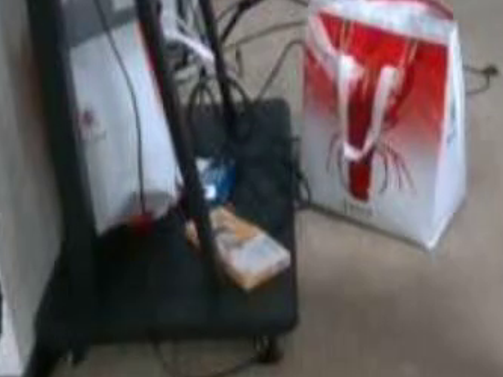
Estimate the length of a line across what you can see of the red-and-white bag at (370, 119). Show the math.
Real size ≈ 29.9 cm
Endpoints: (302, 117), (463, 124)
Size in pixels = √((463 − 302)² + (124 − 117)²) = 161 px
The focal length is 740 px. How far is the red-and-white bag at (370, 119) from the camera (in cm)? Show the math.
Depth = focal length × real size / size in pixels = 740 × 29.9 / 161 = 137.4 cm
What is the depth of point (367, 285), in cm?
125.2
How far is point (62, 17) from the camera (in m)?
1.036
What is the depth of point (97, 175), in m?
1.172
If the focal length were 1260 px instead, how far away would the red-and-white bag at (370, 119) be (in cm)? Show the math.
Depth = focal length × real size / size in pixels = 1260 × 29.9 / 161 = 234.0 cm
